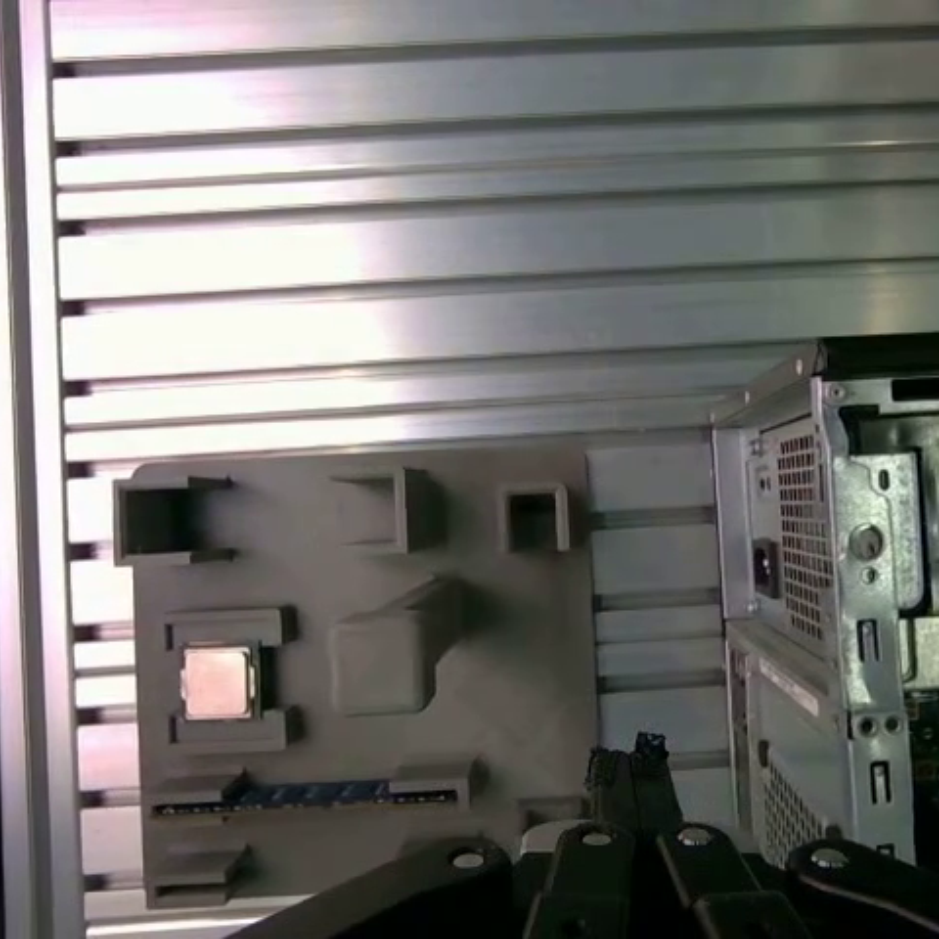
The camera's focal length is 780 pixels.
Where, right or left, would the cpu be in a left-right mirrored copy of the picture?
Right
Swinging the camera to the left, is the cpu lost from view later or earlier than the middle of the current shot?
Later
